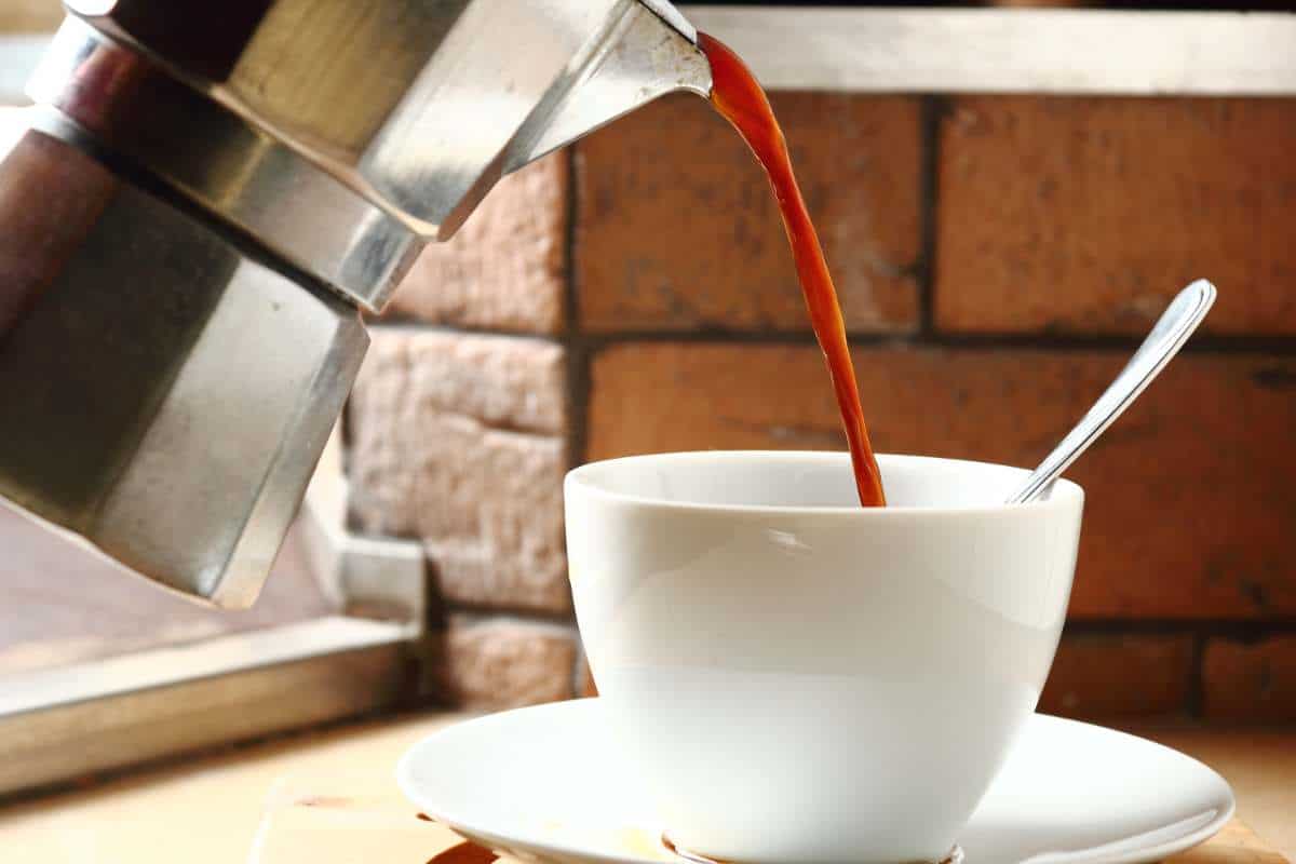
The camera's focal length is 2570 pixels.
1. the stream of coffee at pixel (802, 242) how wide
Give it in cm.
0.5
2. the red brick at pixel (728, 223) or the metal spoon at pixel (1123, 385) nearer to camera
metal spoon
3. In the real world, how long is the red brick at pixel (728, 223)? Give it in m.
0.088
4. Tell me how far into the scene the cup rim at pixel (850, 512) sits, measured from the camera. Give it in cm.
44.8
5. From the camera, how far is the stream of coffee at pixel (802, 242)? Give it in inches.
20.3
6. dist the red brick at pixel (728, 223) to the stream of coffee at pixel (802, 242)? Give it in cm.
15.3
